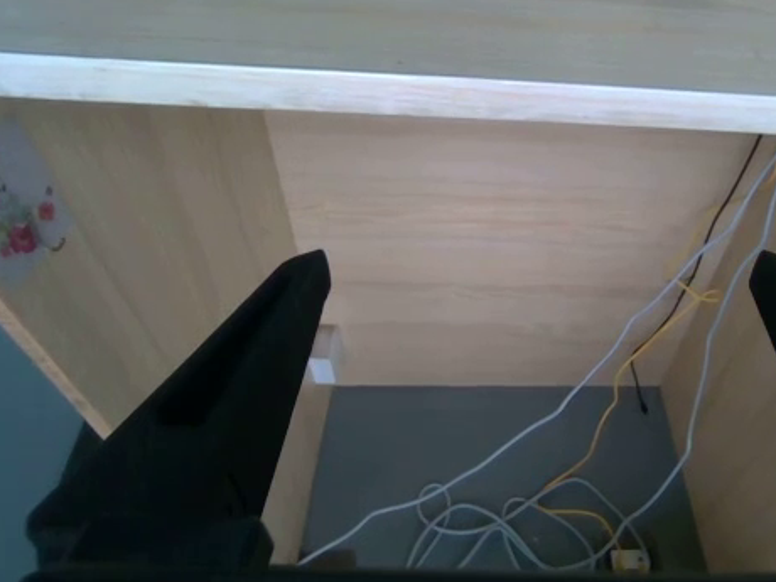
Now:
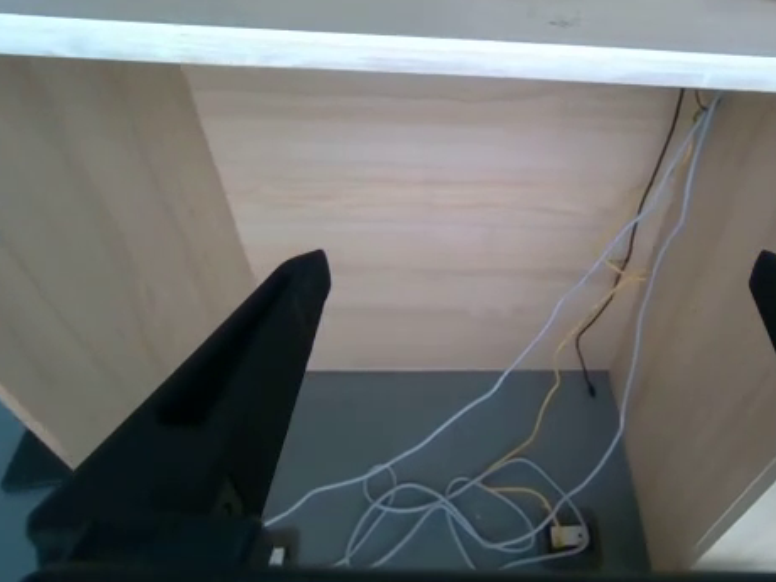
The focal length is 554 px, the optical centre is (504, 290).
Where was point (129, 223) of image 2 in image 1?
[215, 249]
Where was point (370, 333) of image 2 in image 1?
[421, 349]
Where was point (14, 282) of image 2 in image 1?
[127, 323]
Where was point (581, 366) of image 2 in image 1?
[634, 383]
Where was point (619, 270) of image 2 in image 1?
[686, 288]
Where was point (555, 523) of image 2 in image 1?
[617, 547]
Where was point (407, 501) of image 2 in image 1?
[463, 523]
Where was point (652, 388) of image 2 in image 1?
[717, 410]
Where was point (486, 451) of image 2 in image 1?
[541, 471]
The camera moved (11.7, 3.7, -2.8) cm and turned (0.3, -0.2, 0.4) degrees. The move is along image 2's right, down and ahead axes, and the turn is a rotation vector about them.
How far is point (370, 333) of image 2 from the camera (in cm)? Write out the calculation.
Match in image 1: (421, 349)
Lens distortion: small
With the camera's turn undone = (421, 349) rotated by (-0.3, 0.2, -0.4) degrees = (423, 352)
Parallax in x = 423 - 370 = 53 px
Pixels from centre = 423 - 504 = -81 px
Depth = (focal length * move right - pixels from centre * move ahead) / parallax = (554 * 11.7 - (-81) * (-2.8)) / 53 = (6481.8 - 226.8) / 53 = 6255 / 53 = 118.0 cm
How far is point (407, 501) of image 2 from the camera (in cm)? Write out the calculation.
Match in image 1: (463, 523)
Lens distortion: small
With the camera's turn undone = (463, 523) rotated by (-0.3, 0.2, -0.4) degrees = (466, 527)
Parallax in x = 466 - 407 = 59 px
Pixels from centre = 466 - 504 = -38 px
Depth = (focal length * move right - pixels from centre * move ahead) / parallax = (554 * 11.7 - (-38) * (-2.8)) / 59 = (6481.8 - 106.4) / 59 = 6375.4 / 59 = 108.1 cm
